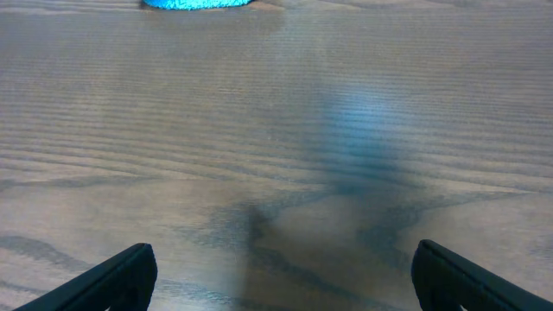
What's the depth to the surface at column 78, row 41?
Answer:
28 centimeters
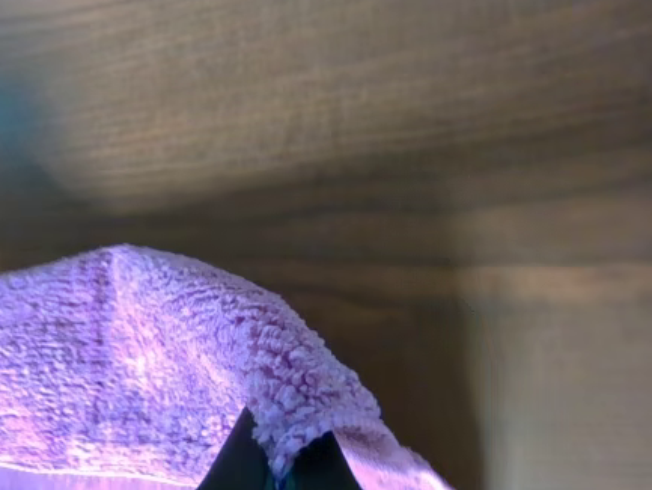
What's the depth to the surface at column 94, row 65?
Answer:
29 centimeters
